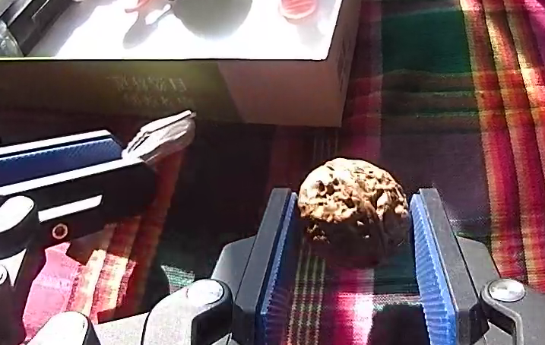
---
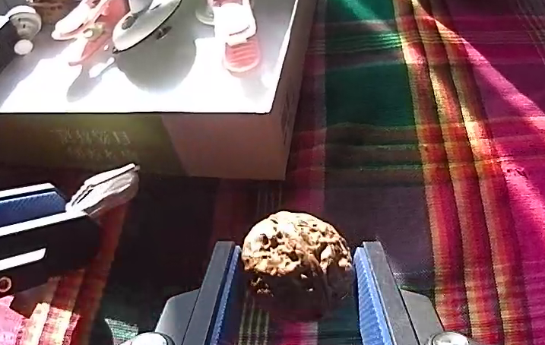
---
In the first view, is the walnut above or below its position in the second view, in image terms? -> above
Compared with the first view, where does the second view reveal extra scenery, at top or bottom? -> top
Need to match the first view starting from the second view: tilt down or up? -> down
